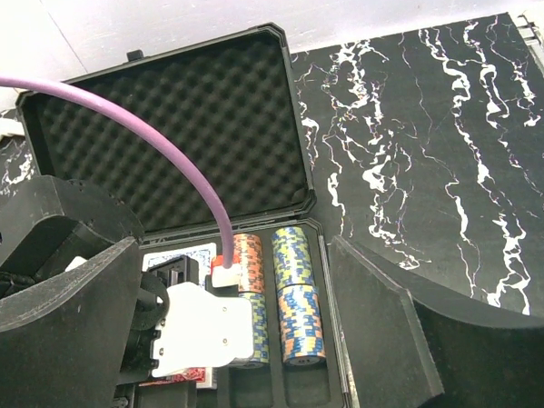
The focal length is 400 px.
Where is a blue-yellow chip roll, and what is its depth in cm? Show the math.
Location: (294, 273)
Edges: (274, 260), (309, 255)
Size in the image = sqrt((309 - 274)^2 + (260 - 255)^2) = 35 px
True size: about 3.7 cm
Distance = focal length * true size / size in the image = 400 * 3.7 / 35 = 42.3 cm
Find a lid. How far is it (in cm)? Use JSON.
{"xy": [209, 90], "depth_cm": 45.6}
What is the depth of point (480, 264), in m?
0.416
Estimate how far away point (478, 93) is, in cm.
54.1
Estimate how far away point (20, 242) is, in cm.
19.6
